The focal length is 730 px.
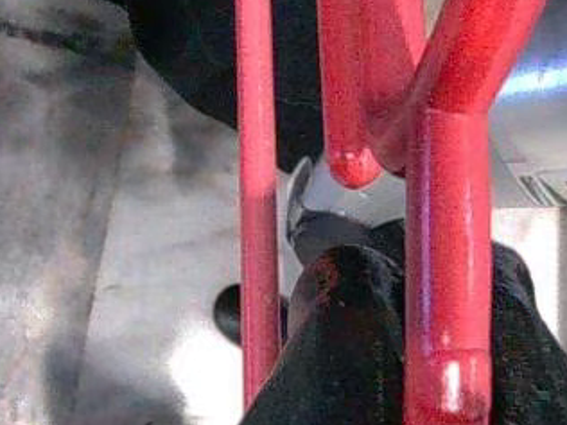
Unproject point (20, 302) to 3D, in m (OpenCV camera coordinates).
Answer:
(-0.245, 0.085, 0.711)

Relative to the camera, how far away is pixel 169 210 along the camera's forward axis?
0.765m

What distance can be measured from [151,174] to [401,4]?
2.287ft

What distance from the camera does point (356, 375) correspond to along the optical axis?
65mm

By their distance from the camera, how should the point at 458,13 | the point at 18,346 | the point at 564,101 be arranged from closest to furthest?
the point at 458,13 < the point at 564,101 < the point at 18,346

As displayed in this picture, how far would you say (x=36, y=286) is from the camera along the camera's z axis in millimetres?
718

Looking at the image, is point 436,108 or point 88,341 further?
point 88,341

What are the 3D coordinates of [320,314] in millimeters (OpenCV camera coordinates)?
(4, 10, 73)

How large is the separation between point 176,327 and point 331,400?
26.76 inches

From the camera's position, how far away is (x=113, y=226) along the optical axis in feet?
2.457

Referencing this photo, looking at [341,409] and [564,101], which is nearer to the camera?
[341,409]

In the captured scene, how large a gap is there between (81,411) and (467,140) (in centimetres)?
68.5

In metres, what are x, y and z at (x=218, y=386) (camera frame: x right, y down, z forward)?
(-0.062, 0.170, 0.716)

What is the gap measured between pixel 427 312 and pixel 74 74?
78.9 cm

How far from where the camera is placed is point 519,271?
81 mm

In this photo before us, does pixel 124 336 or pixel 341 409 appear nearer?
pixel 341 409

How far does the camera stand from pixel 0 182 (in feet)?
2.447

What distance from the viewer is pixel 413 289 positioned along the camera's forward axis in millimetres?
63

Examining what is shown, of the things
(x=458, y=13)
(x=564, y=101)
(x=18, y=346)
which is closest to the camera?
(x=458, y=13)

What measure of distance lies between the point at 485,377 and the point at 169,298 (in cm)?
68.9

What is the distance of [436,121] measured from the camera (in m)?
0.062

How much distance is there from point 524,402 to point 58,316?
2.277 feet

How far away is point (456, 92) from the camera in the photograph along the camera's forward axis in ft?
0.197
